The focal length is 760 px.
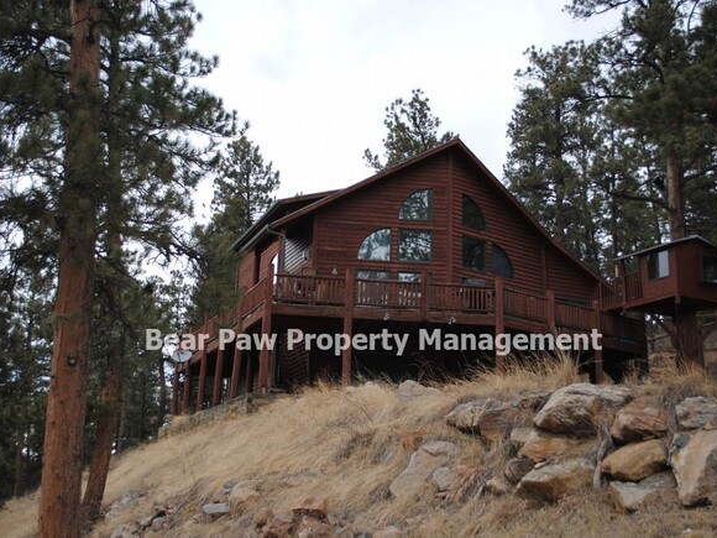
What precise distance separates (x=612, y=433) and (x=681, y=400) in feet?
3.01

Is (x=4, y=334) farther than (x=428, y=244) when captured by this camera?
No

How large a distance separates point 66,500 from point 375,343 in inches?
436

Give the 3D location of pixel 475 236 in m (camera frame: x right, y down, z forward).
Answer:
(3.45, -0.95, 22.44)

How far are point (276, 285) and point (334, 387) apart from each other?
155 inches

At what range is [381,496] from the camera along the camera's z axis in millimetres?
8754

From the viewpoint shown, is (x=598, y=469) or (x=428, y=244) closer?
(x=598, y=469)

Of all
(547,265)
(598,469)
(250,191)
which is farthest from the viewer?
(250,191)

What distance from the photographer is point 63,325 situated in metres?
9.89

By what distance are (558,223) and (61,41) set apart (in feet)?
84.4

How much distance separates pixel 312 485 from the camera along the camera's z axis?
31.9ft

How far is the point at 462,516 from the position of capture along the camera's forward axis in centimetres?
747

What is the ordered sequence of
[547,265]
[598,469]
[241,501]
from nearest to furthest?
[598,469]
[241,501]
[547,265]

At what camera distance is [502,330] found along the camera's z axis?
59.4ft

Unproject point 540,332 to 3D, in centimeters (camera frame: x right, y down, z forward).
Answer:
(460, 159, 1915)

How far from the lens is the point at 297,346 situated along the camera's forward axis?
821 inches

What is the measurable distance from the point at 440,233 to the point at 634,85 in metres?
6.45

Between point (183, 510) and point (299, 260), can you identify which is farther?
point (299, 260)

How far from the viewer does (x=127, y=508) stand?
13629 mm

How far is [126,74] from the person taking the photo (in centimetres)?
1038

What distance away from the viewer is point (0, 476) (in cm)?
1973

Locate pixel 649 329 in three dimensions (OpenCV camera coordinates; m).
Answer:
(15.21, 3.17, 39.55)

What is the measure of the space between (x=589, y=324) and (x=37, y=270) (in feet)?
47.7
